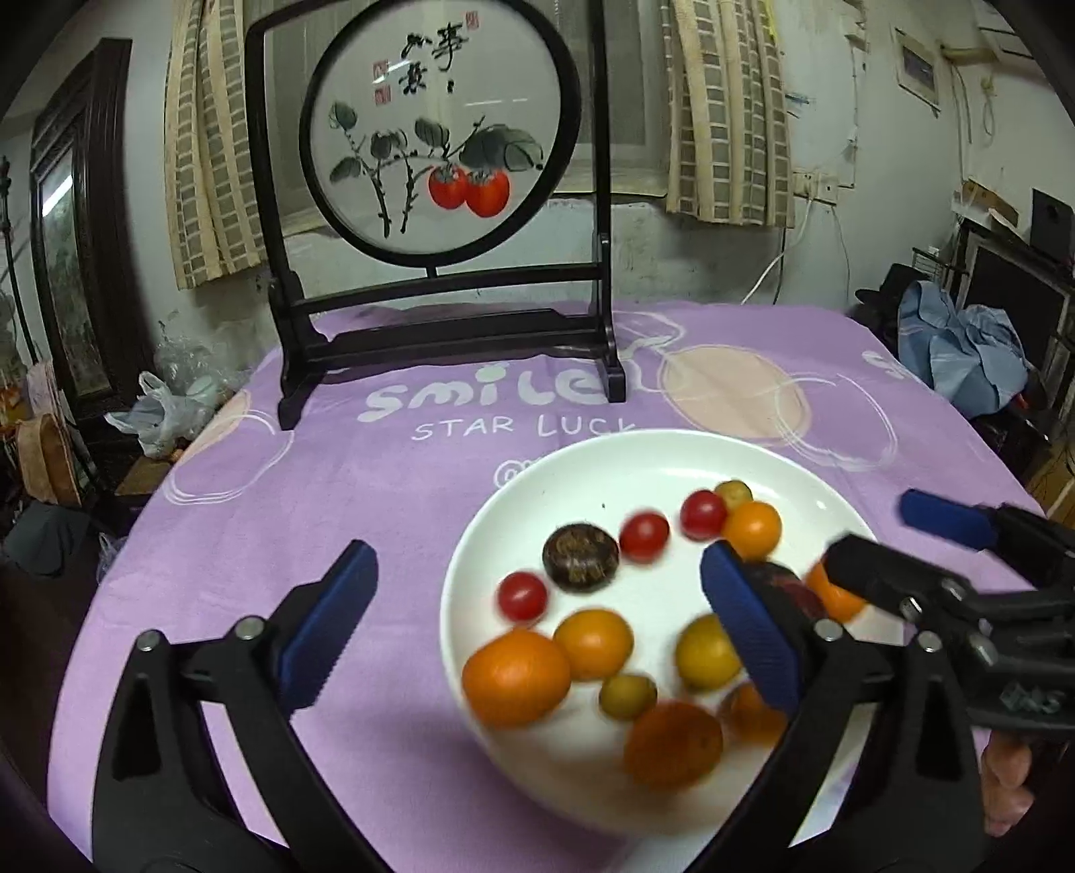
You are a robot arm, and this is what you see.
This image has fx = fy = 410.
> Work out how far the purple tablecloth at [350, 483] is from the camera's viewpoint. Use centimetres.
29.8 cm
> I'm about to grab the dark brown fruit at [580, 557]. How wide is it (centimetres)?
4.3 cm
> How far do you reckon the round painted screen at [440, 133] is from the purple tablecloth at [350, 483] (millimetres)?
309 mm
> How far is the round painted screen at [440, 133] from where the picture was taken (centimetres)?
29.2 cm
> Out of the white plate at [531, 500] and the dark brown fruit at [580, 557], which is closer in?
the dark brown fruit
